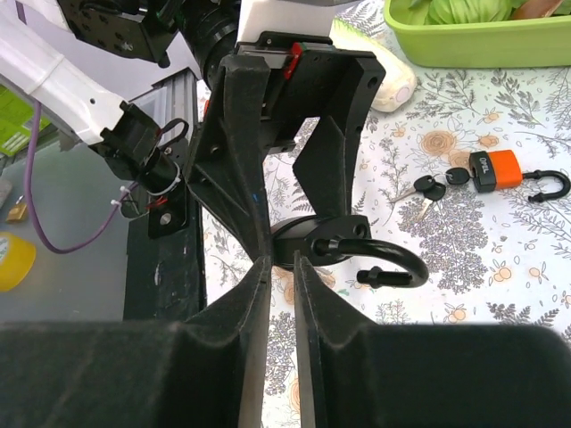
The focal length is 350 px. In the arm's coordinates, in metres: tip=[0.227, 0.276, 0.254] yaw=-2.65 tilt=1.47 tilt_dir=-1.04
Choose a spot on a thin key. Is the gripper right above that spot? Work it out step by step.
Thin key: pixel (437, 192)
Spot straight below the gripper: (371, 367)
Error right in the image ≈ 0.099 m
Error up in the image ≈ 0.178 m
Image right, in the arm's axes = (cos(yaw), sin(yaw)) = (cos(-2.65), sin(-2.65)) = (-0.882, -0.472)
Image up, in the arm's axes = (-sin(yaw), cos(yaw)) = (0.472, -0.882)
Move = error right × image right + error up × image up = 0.099 × (-0.882, -0.472) + 0.178 × (0.472, -0.882) = (-0.003, -0.204) m
New position = tip + move = (0.227, 0.276) + (-0.003, -0.204) = (0.224, 0.072) m
Distance to move = √((-0.003)² + (-0.204)²) = 0.204 m
Lined up (within 0.02 m)? 0.204 ≥ 0.02, so no
